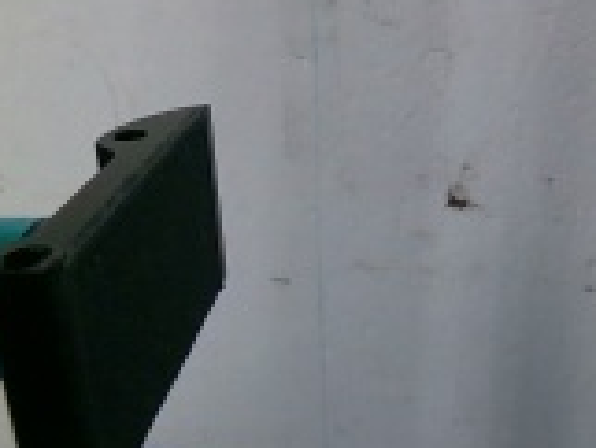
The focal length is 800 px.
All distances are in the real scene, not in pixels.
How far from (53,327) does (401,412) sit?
0.572ft

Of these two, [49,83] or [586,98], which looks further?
[49,83]

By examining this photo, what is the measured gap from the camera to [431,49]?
0.208m

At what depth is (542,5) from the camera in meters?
0.196

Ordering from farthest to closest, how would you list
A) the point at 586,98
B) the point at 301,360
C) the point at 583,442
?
the point at 301,360
the point at 583,442
the point at 586,98

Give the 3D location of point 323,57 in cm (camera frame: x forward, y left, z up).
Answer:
(21.9, -0.7, 4.6)

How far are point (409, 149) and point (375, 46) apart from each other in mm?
30

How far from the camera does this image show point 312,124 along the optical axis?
22.4 cm

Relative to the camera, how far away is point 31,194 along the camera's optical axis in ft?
0.853

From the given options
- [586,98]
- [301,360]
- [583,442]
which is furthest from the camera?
[301,360]

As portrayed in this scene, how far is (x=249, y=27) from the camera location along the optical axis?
0.224 metres

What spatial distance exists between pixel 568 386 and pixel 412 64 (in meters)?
0.098

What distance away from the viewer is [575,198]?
0.205 meters

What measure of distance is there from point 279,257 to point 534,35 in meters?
0.096

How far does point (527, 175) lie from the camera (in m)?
0.208

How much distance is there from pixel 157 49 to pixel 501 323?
4.89 inches

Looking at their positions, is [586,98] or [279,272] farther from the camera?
[279,272]

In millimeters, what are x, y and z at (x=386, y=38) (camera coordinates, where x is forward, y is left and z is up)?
(212, -24, 50)

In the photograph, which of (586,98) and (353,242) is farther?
(353,242)

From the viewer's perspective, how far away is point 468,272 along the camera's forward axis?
21.9cm

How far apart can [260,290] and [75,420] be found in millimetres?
164

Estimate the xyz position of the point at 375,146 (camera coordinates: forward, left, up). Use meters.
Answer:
(0.220, -0.022, 0.021)

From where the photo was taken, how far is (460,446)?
23.2 centimetres
